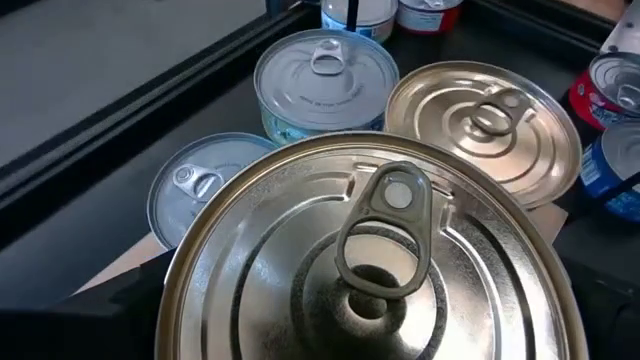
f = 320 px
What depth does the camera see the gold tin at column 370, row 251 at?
8.1 cm

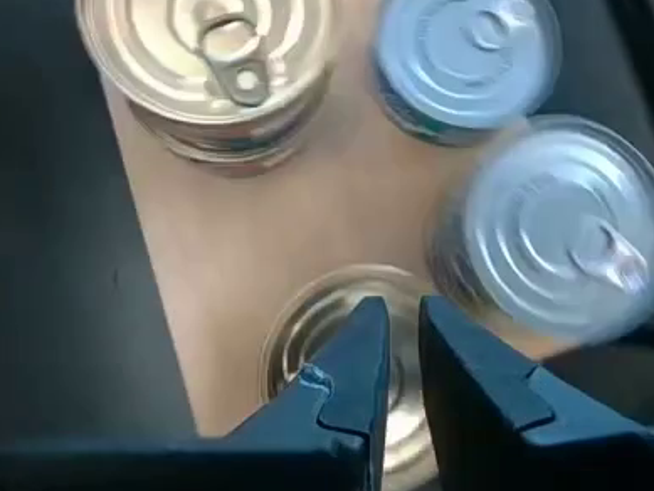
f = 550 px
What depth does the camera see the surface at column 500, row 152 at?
21.6 cm

